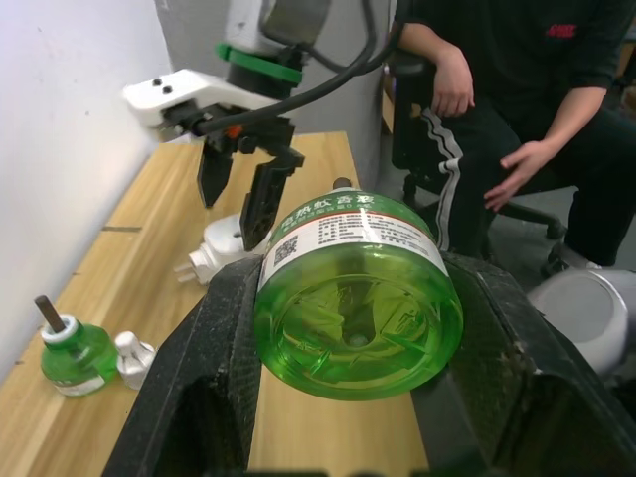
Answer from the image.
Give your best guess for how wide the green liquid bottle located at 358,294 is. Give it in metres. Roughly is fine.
~0.04 metres
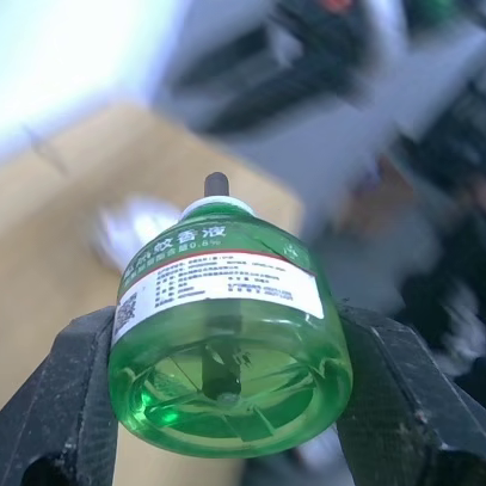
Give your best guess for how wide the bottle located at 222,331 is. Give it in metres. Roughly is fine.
~0.05 metres
